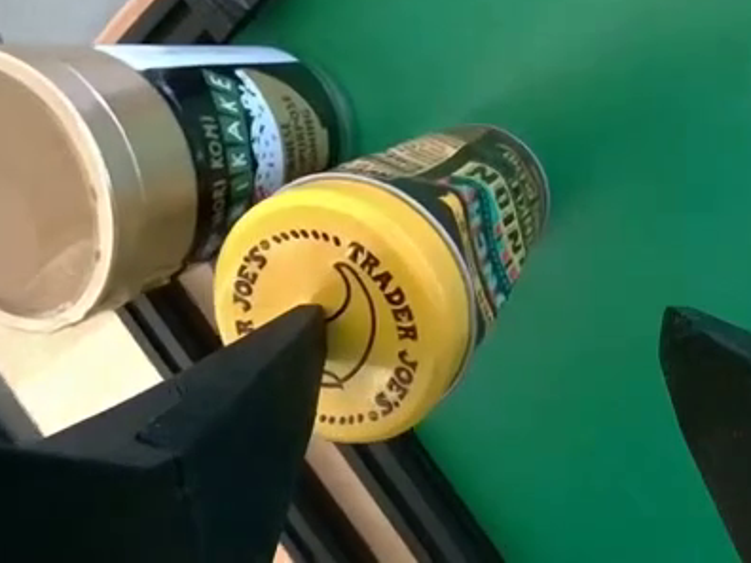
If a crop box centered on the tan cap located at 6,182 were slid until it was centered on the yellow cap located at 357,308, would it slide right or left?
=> right
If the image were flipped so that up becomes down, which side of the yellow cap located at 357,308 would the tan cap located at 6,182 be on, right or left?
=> left
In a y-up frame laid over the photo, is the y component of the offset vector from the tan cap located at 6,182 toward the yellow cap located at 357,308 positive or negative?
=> negative
